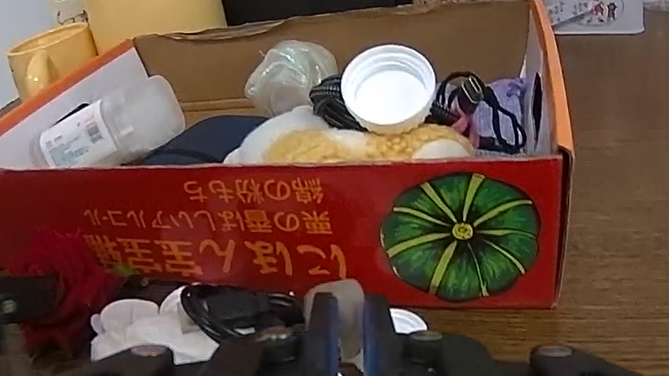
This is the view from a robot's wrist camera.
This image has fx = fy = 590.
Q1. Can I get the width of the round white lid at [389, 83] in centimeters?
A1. 4.1 cm.

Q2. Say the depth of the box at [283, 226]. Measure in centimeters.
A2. 22.8 cm.

